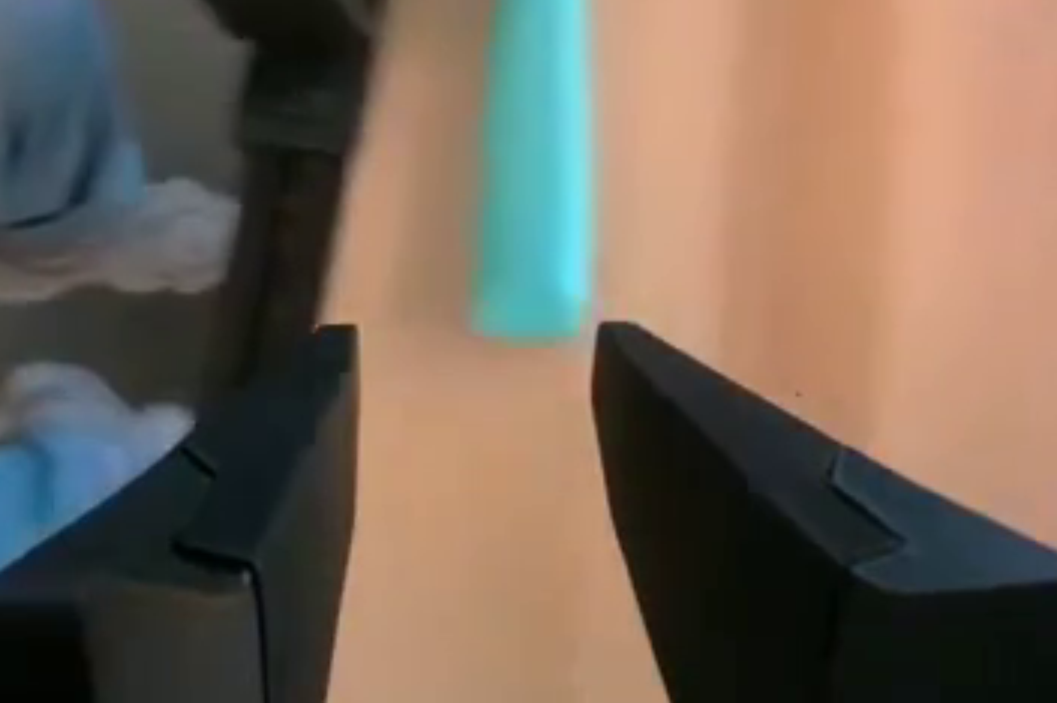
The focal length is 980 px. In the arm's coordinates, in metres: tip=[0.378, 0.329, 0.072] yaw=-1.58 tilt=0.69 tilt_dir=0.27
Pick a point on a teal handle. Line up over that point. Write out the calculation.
Teal handle: at (536, 217)
Going straight down, the gripper lands at: (548, 427)
Gap right in the picture ≈ 0.000 m
Gap up in the picture ≈ 0.032 m
Picture right, in the arm's axes = (cos(yaw), sin(yaw)) = (cos(-1.58), sin(-1.58)) = (-0.009, -1.000)
Picture up, in the arm's axes = (-sin(yaw), cos(yaw)) = (1.000, -0.009)
Move = gap right × picture right + gap up × picture up = 0.000 × (-0.009, -1.000) + 0.032 × (1.000, -0.009) = (0.032, 0.000) m
New position = tip + move = (0.378, 0.329) + (0.032, 0.000) = (0.410, 0.329) m
Length of the move = √(0.032² + 0.000²) = 0.032 m
Lined up before the move (within 0.02 m)? 0.032 ≥ 0.02, so no
